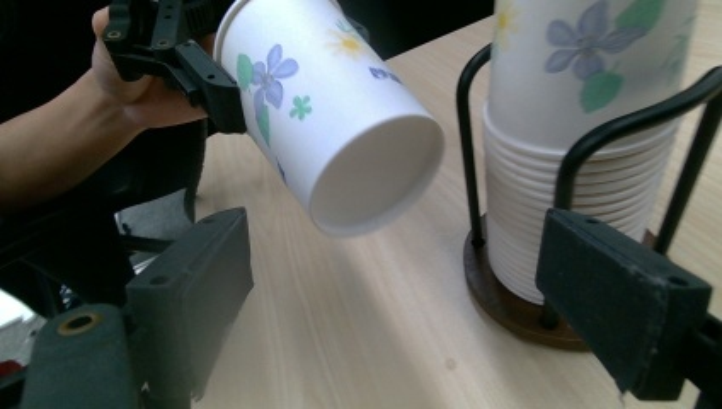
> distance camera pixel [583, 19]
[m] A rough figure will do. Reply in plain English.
The distance from the camera to pixel [583, 19] is 0.11 meters.
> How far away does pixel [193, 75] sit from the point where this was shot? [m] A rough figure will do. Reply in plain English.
The estimated depth of pixel [193, 75] from the camera is 0.15 meters.
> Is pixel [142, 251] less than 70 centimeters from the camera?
Nope.
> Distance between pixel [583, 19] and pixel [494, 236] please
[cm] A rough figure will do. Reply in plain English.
The vector from pixel [583, 19] to pixel [494, 236] has a length of 11 centimeters.
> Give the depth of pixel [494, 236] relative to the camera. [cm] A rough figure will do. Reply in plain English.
The z-distance from the camera to pixel [494, 236] is 20 centimeters.
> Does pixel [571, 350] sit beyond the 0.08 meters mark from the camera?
Yep.
